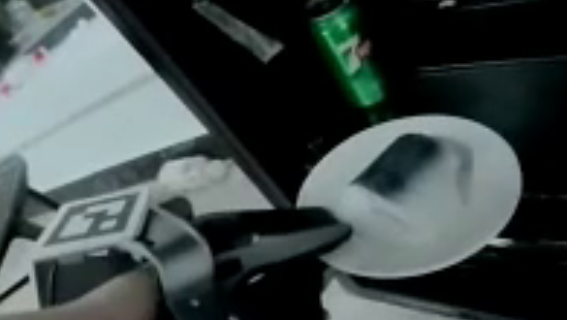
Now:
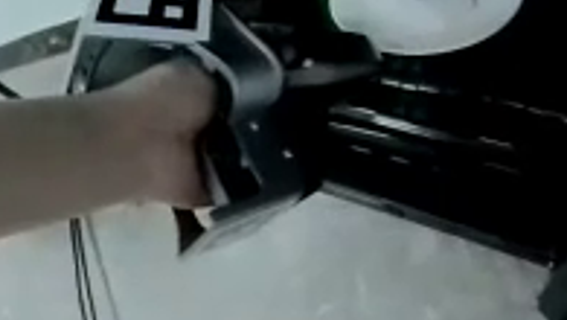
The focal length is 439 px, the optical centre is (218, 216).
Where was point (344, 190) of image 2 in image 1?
[416, 302]
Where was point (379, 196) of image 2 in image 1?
[452, 305]
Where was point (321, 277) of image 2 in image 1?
out of view
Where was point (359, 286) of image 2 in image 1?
out of view
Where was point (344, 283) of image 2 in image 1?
out of view
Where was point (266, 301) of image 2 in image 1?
out of view
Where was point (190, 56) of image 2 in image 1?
moved
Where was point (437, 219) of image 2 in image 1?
out of view
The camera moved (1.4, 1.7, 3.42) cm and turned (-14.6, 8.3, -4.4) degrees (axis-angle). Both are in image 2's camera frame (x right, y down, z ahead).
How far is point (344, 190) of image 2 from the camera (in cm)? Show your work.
In image 1: (416, 302)
Lens distortion: too large to triangulate
Depth by eye ≈ 52.0 cm
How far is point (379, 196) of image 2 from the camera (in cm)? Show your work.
In image 1: (452, 305)
Lens distortion: too large to triangulate
Depth by eye ≈ 49.0 cm
